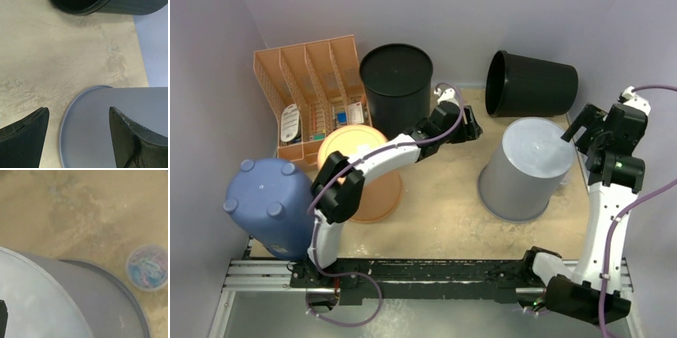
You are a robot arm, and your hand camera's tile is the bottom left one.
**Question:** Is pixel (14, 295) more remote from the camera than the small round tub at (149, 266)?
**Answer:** no

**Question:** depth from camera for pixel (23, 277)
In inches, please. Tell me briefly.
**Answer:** From where the picture was taken, pixel (23, 277) is about 7.4 inches away.

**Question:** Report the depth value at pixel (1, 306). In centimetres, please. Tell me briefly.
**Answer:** The camera is separated from pixel (1, 306) by 14.3 centimetres.

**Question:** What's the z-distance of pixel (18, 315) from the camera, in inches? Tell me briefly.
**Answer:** Pixel (18, 315) lies at roughly 7.4 inches from the camera.

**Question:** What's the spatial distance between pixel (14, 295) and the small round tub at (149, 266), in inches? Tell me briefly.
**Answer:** distance from pixel (14, 295) to the small round tub at (149, 266) is roughly 10.1 inches

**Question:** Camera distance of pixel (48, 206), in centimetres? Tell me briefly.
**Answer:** Looking through the camera, pixel (48, 206) is about 49.0 centimetres away.

